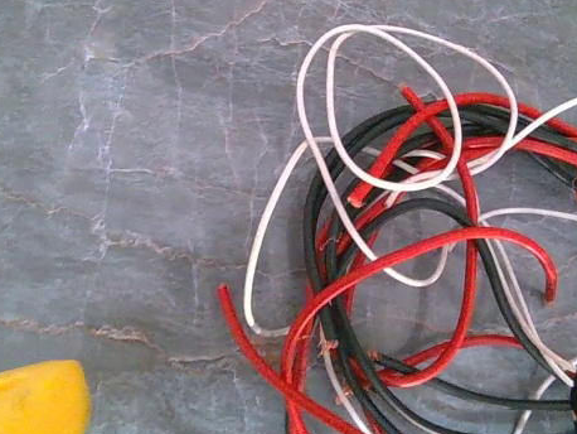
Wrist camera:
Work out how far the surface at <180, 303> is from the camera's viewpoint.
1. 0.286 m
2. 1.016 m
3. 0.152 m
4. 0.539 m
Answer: 3. 0.152 m
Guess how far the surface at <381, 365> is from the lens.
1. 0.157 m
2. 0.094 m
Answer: 1. 0.157 m
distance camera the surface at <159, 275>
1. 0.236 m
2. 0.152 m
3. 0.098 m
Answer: 2. 0.152 m
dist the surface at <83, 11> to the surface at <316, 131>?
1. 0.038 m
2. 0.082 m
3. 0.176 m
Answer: 2. 0.082 m
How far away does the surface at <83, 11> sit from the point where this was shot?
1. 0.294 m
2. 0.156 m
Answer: 2. 0.156 m
